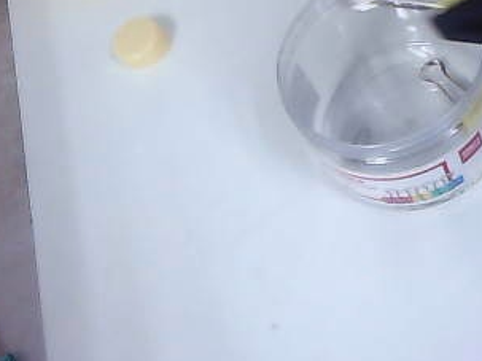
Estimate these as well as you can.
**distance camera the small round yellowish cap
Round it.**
18 in

